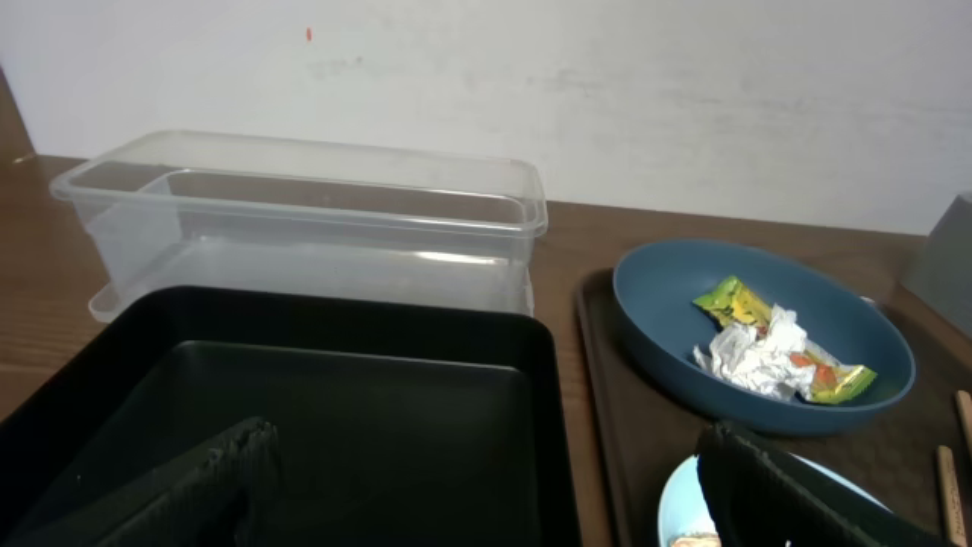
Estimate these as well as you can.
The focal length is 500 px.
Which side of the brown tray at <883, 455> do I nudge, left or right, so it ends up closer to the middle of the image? Right
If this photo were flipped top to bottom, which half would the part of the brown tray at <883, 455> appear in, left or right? Right
